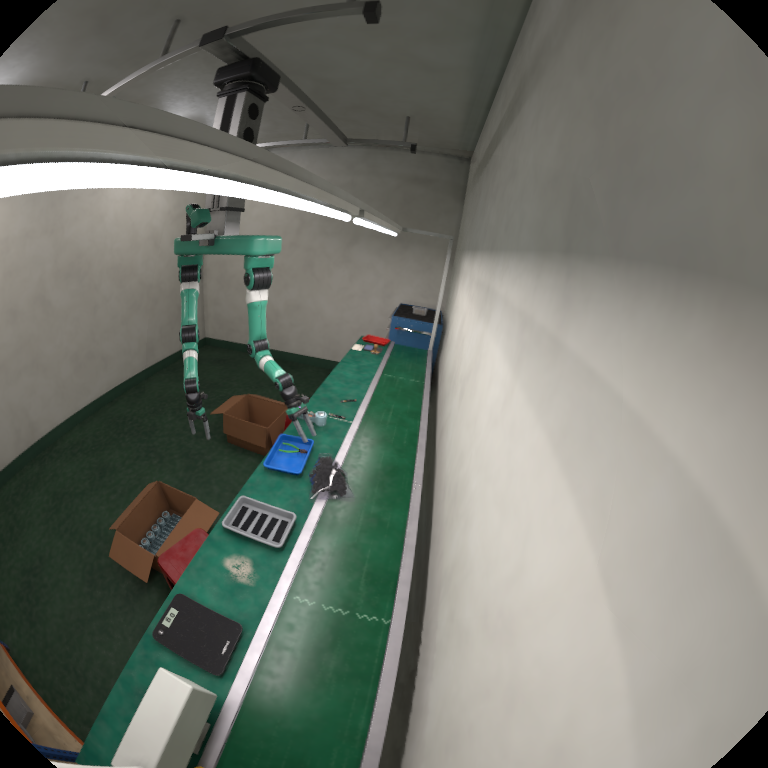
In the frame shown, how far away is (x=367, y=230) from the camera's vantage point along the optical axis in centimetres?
298.8

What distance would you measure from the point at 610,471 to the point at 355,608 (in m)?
0.754

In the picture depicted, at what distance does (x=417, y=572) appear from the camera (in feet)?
3.864

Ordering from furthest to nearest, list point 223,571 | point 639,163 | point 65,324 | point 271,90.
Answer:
point 65,324, point 271,90, point 223,571, point 639,163

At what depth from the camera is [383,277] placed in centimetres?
318.7

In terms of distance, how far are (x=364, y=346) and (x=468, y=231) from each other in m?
1.228

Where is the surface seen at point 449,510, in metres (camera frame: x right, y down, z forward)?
(0.215, 0.414, 0.922)

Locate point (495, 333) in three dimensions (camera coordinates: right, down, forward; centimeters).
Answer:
(31.8, -14.4, 82.1)

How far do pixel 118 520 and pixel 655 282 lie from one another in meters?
2.158

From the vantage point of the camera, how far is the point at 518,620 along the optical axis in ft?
0.952

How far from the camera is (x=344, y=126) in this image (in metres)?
2.030

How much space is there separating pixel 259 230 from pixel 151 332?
1779 mm

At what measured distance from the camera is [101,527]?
119.2cm

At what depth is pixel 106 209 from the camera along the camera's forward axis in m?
1.658

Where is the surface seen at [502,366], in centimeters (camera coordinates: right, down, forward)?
(28.7, -4.2, 69.8)

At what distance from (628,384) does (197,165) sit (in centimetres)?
52.7

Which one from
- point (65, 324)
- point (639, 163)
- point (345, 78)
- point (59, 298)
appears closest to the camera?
point (639, 163)

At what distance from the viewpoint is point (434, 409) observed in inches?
88.00

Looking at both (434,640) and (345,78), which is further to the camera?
(345,78)

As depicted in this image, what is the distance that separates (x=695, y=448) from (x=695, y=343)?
79 mm

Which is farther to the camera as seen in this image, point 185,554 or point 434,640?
point 185,554

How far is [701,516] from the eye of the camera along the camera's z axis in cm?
10.6
